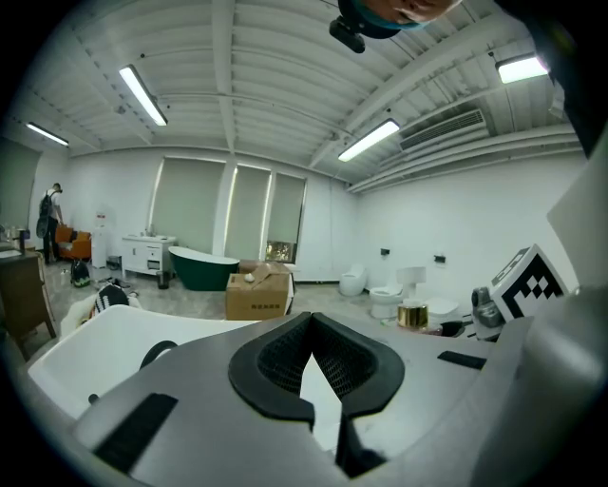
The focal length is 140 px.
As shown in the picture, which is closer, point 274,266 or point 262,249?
point 274,266

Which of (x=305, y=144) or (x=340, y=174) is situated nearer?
(x=305, y=144)

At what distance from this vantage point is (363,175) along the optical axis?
10.660 feet

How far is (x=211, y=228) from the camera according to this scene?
2674mm

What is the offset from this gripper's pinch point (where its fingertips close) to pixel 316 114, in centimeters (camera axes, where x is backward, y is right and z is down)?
(-156.7, 12.8, -192.6)

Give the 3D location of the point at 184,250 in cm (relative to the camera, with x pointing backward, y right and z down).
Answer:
(-223.2, -231.8, 14.2)

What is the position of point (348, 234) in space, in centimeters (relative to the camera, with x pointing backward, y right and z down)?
(-367.7, 106.7, -22.8)

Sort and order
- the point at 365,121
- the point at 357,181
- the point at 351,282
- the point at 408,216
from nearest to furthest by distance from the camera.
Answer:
the point at 365,121, the point at 408,216, the point at 351,282, the point at 357,181

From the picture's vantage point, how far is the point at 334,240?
3566 mm

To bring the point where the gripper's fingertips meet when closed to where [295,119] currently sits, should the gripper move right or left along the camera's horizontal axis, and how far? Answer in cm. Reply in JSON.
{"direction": "left", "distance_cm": 18.7}

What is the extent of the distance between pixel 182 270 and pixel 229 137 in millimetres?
2441

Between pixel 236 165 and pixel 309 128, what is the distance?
175.2cm

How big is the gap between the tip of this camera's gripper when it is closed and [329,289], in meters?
3.290

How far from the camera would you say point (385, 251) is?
277.6 centimetres

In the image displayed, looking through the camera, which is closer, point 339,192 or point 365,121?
point 365,121

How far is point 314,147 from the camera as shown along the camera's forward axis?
8.428 ft

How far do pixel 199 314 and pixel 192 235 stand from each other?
1.840m

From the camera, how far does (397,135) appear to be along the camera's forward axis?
68.39 inches

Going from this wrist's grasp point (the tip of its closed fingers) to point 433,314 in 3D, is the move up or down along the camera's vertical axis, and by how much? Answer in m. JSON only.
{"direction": "down", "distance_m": 0.789}

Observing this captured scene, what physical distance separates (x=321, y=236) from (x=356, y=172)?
1829 mm

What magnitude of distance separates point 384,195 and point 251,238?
3131mm

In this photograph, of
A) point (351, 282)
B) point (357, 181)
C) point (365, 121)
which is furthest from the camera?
point (357, 181)

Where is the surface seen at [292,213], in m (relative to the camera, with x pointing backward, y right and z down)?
(-3.275, -0.354, -0.688)

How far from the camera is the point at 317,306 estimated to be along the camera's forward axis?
91.39 inches

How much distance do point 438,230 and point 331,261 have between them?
2384 millimetres

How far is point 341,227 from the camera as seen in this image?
3608mm

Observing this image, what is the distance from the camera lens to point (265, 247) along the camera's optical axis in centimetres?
309.5
